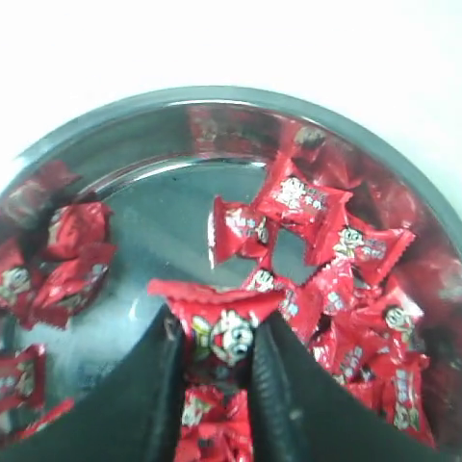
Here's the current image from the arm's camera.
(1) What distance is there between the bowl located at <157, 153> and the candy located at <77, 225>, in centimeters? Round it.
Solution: 5 centimeters
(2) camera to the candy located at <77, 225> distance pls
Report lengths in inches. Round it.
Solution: 8 inches
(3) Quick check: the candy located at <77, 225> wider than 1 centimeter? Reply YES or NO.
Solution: YES
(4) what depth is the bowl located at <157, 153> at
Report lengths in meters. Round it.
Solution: 0.22 meters
